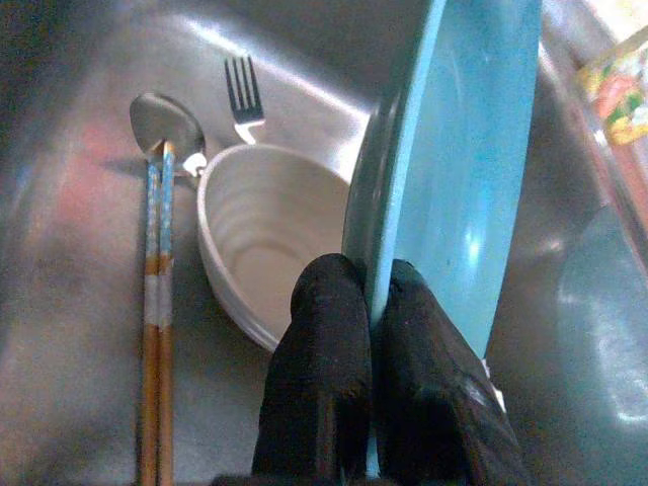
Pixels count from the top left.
**Question:** The fork located at (x=247, y=113) vs the metal spoon located at (x=167, y=122): is the first one nearer the camera? Return a boolean.
**Answer:** false

**Question:** Along the viewing direction, how far away is the ribbed white bowl located at (x=263, y=238)?
**Answer:** 10.5 in

**Question:** How far does point (x=414, y=288) lie from the point of view of this shot?
**Answer:** 3.0 in

**Question:** I want to know how far point (x=444, y=268) is from the camera.
**Answer:** 8.4 in

**Question:** If I'm looking through this camera, how far away is point (x=574, y=31)?
**Answer:** 14.9 in

**Question:** Work out how far point (x=524, y=39) is from the camera's viewpoint.
**Answer:** 7.5 in

**Question:** From the fork located at (x=247, y=113), how far is the ribbed white bowl located at (x=263, y=238)?
**Answer:** 3.7 in

**Question:** Less than 3 in from the camera: is that where point (x=170, y=457) is? Return a boolean.
**Answer:** false

